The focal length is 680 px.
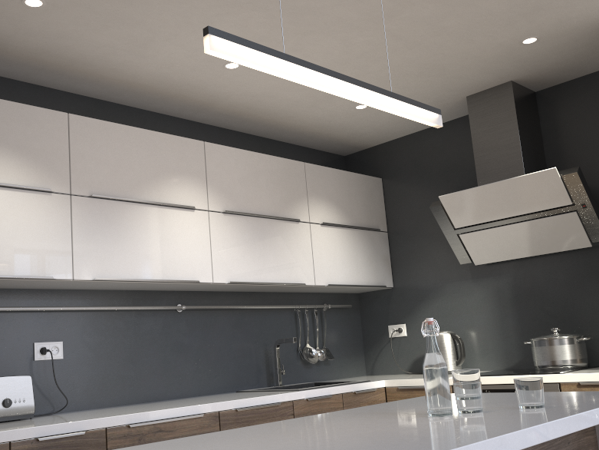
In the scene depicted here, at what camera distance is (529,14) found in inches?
127

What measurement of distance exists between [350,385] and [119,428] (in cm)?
151

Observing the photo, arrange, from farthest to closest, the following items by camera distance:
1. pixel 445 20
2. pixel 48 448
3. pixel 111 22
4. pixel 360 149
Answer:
pixel 360 149 → pixel 445 20 → pixel 111 22 → pixel 48 448

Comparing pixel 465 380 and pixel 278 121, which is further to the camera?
pixel 278 121

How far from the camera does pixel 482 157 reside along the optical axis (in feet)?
13.5

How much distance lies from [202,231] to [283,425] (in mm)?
1858

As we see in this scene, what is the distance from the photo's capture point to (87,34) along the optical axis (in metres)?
2.98

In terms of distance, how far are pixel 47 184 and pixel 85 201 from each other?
199mm

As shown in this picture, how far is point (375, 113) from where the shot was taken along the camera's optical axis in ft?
14.3

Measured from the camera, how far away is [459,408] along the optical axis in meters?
1.90

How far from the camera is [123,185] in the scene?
3325 mm

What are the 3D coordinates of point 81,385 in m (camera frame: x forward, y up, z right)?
(3.30, -0.80, -1.08)

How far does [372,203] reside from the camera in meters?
4.83

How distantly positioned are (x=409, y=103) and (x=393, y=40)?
1283 mm

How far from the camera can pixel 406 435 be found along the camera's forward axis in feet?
5.01

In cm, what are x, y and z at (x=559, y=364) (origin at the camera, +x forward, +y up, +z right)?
(370, -75, 139)

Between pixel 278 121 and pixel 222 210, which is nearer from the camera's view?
pixel 222 210

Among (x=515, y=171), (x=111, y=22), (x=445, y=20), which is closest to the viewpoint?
(x=111, y=22)

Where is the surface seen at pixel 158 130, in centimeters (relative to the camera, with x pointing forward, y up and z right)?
(396, 55, -83)

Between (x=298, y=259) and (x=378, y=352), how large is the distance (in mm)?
1149

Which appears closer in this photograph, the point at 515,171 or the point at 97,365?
the point at 97,365

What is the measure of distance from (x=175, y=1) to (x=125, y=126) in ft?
2.74

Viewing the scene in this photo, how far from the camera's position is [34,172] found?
9.82 feet
